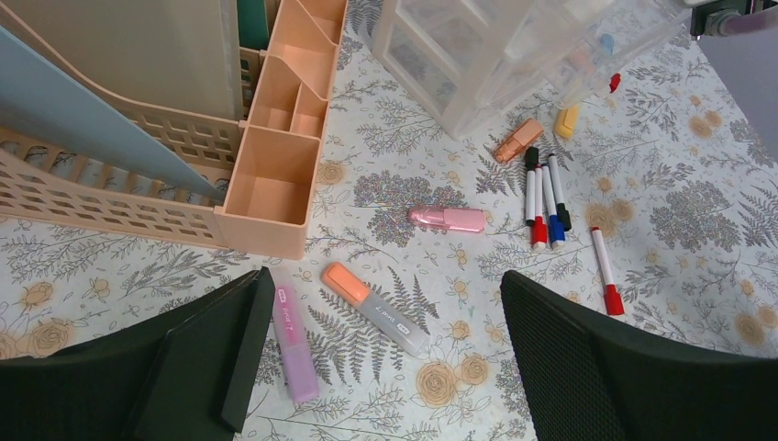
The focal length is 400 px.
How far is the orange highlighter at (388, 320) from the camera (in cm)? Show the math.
Actual size ≈ 12.0 cm
Opposite edges: (327, 269), (425, 350)
Size in pixels = √((425 - 327)² + (350 - 269)²) = 127 px
Distance = focal length · actual size / size in pixels = 400 · 12.0 / 127 = 37.8 cm
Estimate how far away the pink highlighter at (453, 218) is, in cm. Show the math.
Actual size ≈ 8.7 cm
Opposite edges: (408, 214), (486, 221)
Size in pixels = √((486 - 408)² + (221 - 214)²) = 78 px
Distance = focal length · actual size / size in pixels = 400 · 8.7 / 78 = 44.6 cm
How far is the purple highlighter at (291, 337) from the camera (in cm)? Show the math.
Actual size ≈ 12.0 cm
Opposite edges: (274, 268), (307, 401)
Size in pixels = √((307 - 274)² + (401 - 268)²) = 137 px
Distance = focal length · actual size / size in pixels = 400 · 12.0 / 137 = 35.0 cm
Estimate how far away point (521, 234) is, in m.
0.452
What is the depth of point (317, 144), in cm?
34.1
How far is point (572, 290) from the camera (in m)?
0.440
